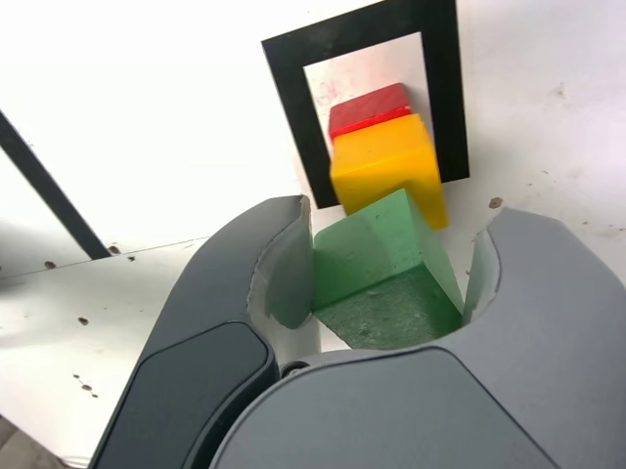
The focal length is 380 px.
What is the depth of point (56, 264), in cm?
30.9
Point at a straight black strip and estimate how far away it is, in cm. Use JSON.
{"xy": [14, 146], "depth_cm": 24.8}
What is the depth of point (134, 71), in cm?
21.4
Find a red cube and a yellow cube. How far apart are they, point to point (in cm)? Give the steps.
Red cube: pixel (383, 105), depth ≈ 18.4 cm
Yellow cube: pixel (387, 156), depth ≈ 14.7 cm
Gap in the image plane ≈ 3.3 cm
Depth gap = 18.4 - 14.7 = 3.7 cm
Straight-line distance = sqrt(gap in the image plane^2 + depth gap^2) = sqrt(3.3^2 + 3.7^2) = 5.0 cm
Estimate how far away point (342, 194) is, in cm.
15.6
